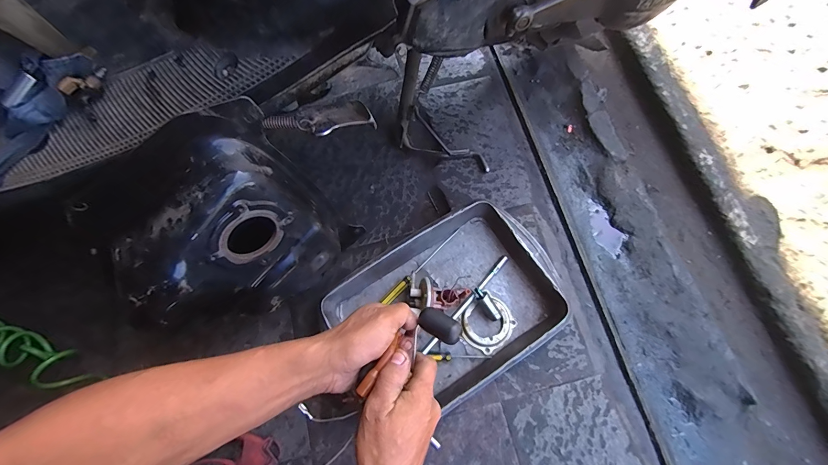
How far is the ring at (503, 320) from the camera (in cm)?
57.5
